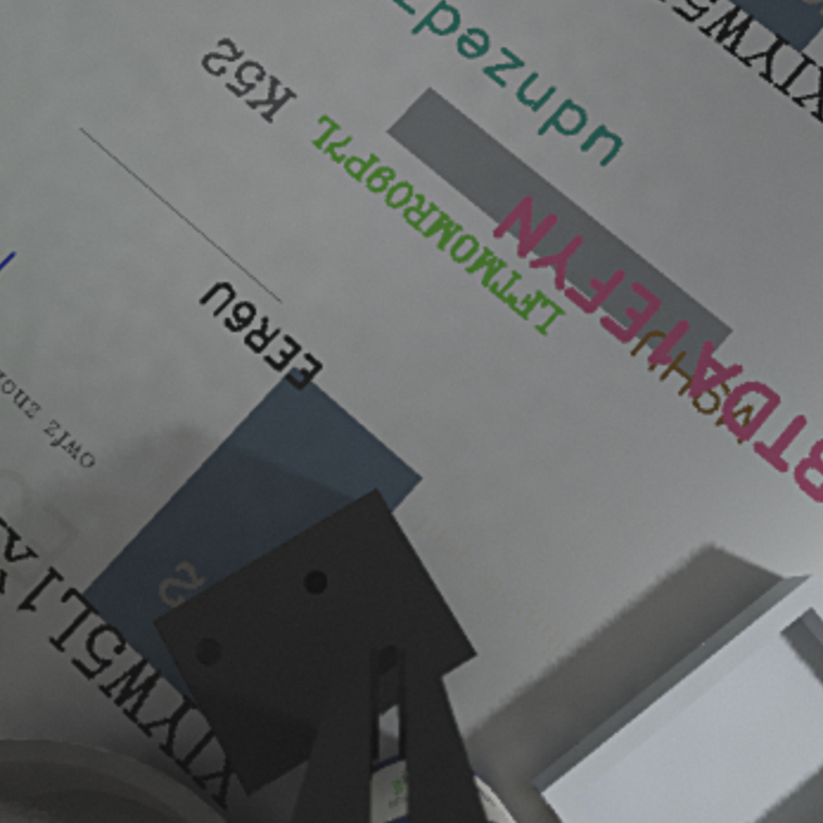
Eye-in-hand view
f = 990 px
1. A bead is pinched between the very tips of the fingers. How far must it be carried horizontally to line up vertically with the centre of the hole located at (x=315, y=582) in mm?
23 millimeters.
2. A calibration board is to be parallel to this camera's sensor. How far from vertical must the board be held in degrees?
78°.
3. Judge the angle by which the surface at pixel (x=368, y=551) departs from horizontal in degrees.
0°.
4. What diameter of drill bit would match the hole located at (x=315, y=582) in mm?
6 millimeters.
